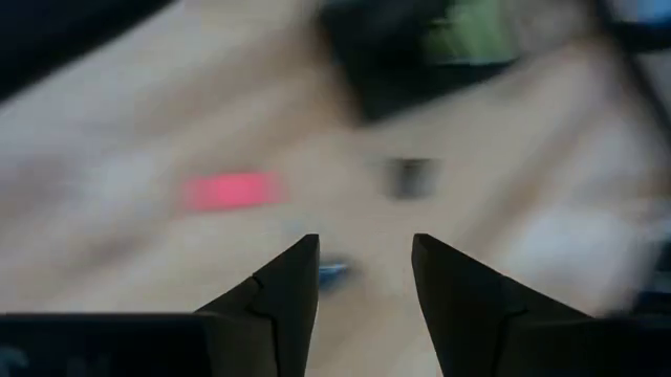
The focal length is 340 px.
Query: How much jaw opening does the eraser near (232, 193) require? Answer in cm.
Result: 2.3 cm
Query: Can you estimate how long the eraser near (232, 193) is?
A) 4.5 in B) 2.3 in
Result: B) 2.3 in
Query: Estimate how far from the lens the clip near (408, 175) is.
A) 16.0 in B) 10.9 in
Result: B) 10.9 in
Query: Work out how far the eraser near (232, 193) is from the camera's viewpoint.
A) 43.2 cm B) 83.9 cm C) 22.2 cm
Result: C) 22.2 cm
